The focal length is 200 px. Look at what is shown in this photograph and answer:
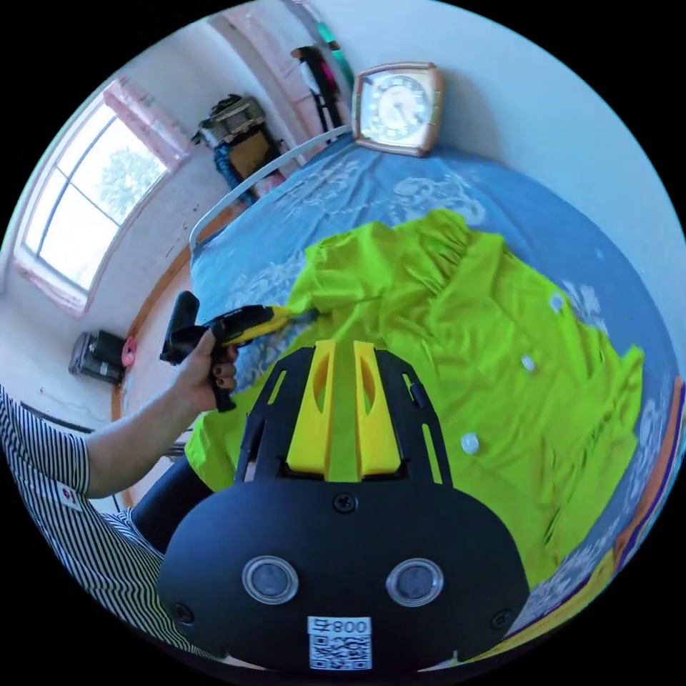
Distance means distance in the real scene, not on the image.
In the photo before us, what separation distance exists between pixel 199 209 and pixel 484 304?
362.6 cm

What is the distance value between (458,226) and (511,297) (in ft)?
0.635

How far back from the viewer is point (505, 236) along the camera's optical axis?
34.9 cm

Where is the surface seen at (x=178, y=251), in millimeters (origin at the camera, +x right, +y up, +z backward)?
(-2645, 1549, -2289)

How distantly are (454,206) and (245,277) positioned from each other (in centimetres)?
67.3

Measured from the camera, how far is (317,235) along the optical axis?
1.804 ft

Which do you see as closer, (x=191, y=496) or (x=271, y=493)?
(x=271, y=493)

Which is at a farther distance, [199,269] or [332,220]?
[199,269]

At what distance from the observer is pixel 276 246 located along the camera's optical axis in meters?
0.600

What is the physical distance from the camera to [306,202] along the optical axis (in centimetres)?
64.1

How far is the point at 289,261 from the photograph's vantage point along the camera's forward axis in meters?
0.552

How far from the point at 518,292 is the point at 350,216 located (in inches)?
19.37

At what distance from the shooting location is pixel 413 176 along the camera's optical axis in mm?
508

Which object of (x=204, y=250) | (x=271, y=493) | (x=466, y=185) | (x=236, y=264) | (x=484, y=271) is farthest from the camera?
(x=204, y=250)

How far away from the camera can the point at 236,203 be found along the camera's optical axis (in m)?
2.229

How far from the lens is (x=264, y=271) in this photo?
578 millimetres

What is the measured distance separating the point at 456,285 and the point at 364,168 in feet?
2.161

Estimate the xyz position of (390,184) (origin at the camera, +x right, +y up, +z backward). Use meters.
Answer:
(0.147, 0.548, -0.527)

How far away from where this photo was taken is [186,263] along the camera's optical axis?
2.395 meters

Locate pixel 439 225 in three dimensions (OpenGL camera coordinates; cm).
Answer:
(20.5, 27.6, -36.9)

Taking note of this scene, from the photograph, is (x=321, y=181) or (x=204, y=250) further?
(x=204, y=250)

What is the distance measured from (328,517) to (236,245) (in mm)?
941

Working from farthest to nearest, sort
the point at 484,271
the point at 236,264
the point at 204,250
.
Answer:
the point at 204,250, the point at 236,264, the point at 484,271
